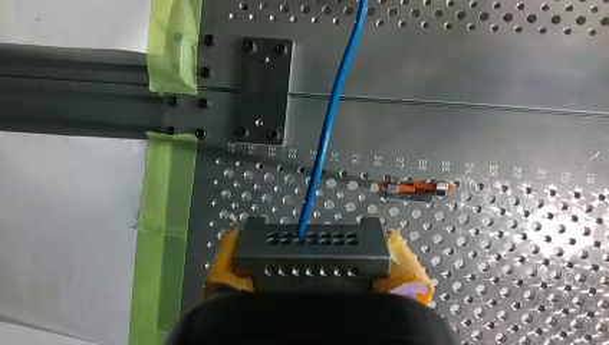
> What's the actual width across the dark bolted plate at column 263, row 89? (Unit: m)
0.05 m
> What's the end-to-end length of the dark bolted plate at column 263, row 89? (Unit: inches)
4 in
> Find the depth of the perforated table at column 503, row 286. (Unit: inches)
15 in
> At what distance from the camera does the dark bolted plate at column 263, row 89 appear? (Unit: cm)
41 cm
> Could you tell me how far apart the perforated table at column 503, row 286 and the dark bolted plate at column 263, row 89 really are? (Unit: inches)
11 in
